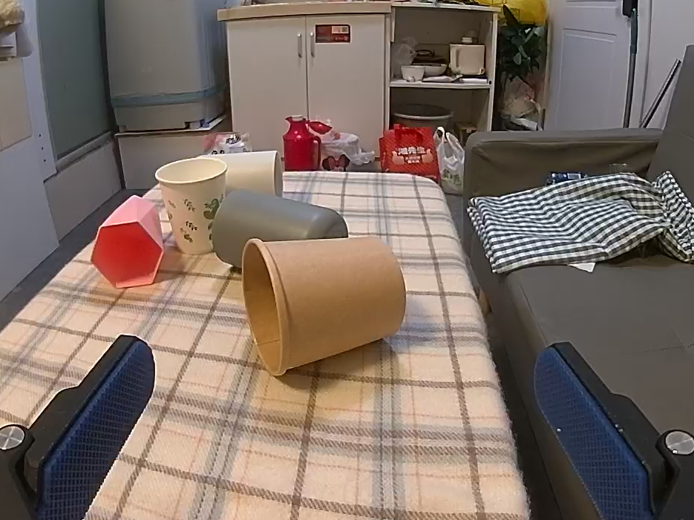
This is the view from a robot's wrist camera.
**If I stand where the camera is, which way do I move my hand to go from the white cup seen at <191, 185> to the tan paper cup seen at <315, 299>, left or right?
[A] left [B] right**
[B] right

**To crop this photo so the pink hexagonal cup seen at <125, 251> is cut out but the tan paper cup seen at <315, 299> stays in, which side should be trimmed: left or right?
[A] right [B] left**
[B] left

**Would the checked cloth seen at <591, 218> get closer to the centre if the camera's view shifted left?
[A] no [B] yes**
[A] no

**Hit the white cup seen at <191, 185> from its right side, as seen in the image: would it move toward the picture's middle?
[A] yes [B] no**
[B] no

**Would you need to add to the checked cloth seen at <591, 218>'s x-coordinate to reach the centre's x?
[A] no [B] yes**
[A] no

